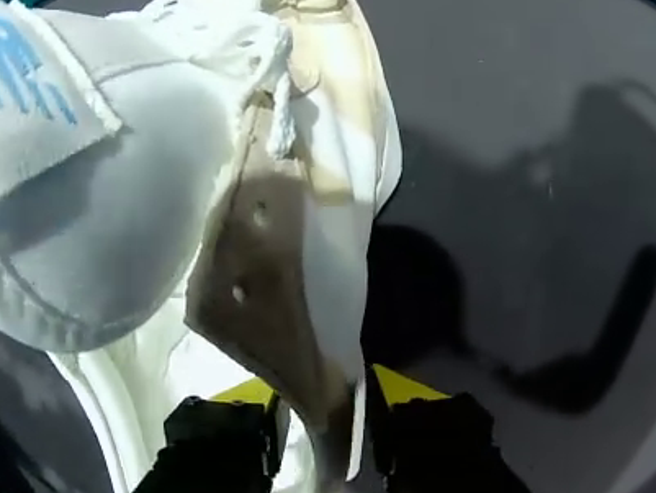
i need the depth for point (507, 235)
0.15 m

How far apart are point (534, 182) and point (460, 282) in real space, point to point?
0.07 m

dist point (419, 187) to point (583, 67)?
0.14 m

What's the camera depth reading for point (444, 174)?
0.16 m

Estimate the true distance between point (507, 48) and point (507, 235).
0.11 m

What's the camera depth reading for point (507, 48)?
0.15 m

